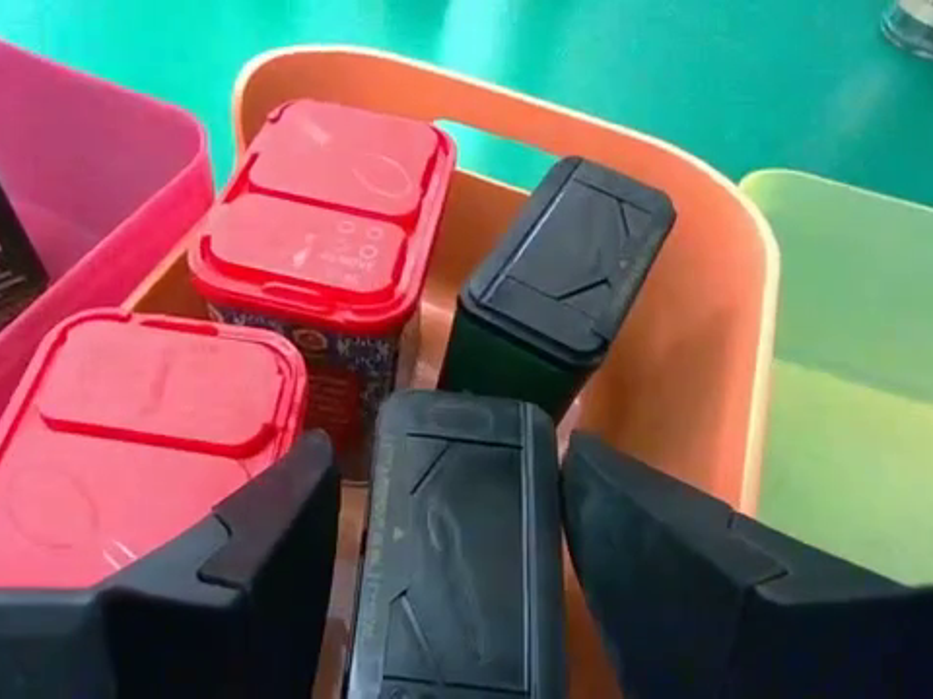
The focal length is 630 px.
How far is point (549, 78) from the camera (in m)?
0.287
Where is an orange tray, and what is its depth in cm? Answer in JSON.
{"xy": [733, 255], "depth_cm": 14.6}
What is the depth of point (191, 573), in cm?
6.0
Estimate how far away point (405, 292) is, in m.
0.123
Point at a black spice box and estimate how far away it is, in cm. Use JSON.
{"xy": [451, 525], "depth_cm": 9.4}
